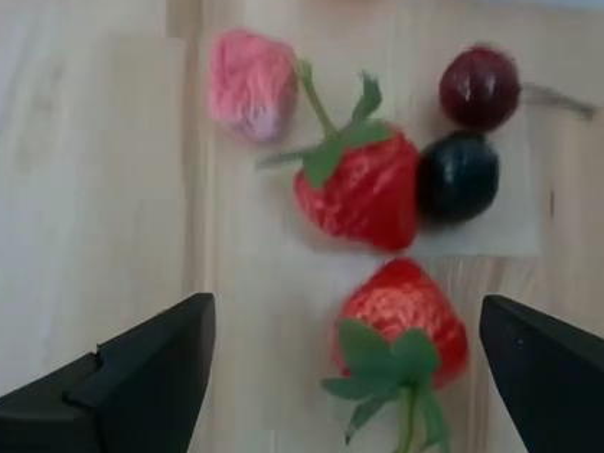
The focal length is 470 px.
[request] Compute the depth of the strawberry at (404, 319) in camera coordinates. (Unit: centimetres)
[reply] 10.0 cm
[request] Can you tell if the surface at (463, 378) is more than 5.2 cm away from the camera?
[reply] yes
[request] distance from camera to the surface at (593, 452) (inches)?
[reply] 2.8 in
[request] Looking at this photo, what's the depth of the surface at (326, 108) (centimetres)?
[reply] 14.0 cm
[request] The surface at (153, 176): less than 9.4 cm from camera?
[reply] no
